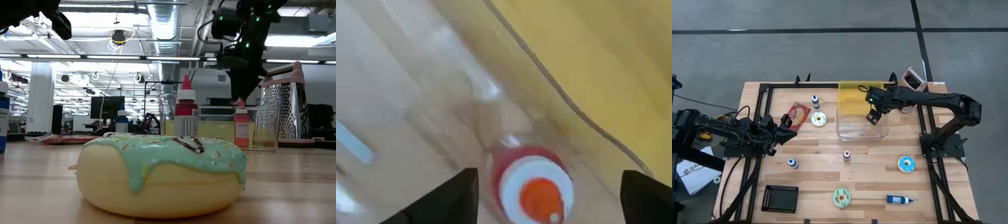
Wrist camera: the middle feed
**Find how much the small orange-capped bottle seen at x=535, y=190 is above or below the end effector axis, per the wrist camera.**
0.9 cm down

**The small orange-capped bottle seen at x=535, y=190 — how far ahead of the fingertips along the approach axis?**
1.0 cm

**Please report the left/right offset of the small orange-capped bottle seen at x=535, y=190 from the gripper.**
0.5 cm left

